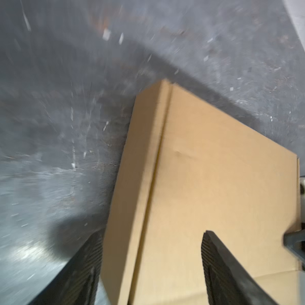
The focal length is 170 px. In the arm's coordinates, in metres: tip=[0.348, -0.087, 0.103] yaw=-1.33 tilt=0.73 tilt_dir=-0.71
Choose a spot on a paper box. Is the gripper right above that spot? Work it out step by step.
Paper box: at (212, 172)
Going straight down, the gripper lands at: (99, 197)
Gap right in the picture ≈ 0.088 m
Gap up in the picture ≈ 0.023 m
Picture right, in the arm's axes = (cos(yaw), sin(yaw)) = (cos(-1.33), sin(-1.33)) = (0.238, -0.971)
Picture up, in the arm's axes = (-sin(yaw), cos(yaw)) = (0.971, 0.238)
Move = gap right × picture right + gap up × picture up = 0.088 × (0.238, -0.971) + 0.023 × (0.971, 0.238) = (0.043, -0.080) m
Target = tip + move = (0.348, -0.087) + (0.043, -0.080) = (0.391, -0.167) m
Distance to move = √(0.043² + (-0.080)²) = 0.091 m
Lined up (within 0.02 m)? 0.091 ≥ 0.02, so no
